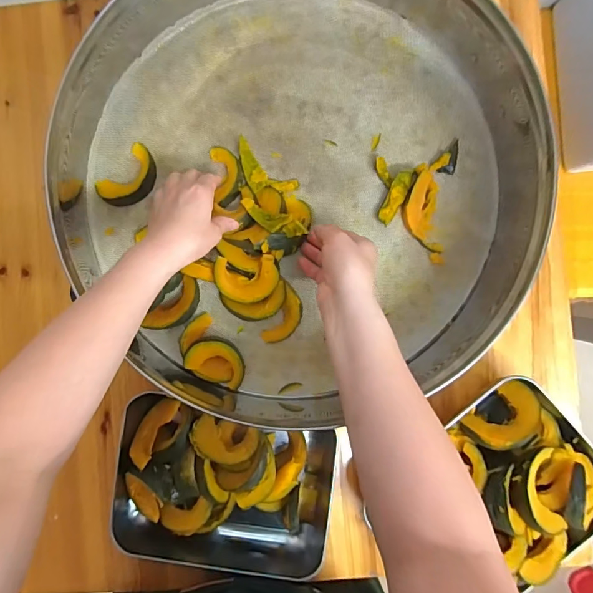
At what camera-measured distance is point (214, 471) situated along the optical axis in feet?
1.683

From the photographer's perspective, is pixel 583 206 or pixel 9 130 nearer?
pixel 9 130

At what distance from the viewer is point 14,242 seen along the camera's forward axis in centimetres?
49.2

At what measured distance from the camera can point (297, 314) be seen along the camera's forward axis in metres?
0.503

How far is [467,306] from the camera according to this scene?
523 mm

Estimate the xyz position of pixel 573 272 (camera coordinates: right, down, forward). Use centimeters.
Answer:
(44.7, -4.3, 73.1)

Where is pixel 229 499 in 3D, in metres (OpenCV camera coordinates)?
(-0.089, 0.253, 0.523)

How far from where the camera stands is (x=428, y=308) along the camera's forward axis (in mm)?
526

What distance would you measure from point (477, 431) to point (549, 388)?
5.19 inches

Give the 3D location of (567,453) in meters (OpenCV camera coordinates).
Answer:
(0.291, 0.169, 0.499)

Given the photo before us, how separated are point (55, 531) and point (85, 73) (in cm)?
56.4

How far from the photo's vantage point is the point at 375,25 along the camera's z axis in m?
0.498

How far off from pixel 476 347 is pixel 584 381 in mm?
1380

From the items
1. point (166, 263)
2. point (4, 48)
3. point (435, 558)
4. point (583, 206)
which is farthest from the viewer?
point (583, 206)

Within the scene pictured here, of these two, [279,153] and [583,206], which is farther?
[583,206]

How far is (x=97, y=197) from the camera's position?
0.479 m

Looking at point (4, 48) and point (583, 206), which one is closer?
point (4, 48)

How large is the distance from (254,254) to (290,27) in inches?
11.25

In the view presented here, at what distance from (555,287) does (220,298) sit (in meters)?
0.419

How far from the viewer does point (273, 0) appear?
48.6 cm

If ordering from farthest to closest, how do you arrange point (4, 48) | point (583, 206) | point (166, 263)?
1. point (583, 206)
2. point (4, 48)
3. point (166, 263)

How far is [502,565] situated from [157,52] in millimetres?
596

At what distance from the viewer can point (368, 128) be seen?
51.0cm
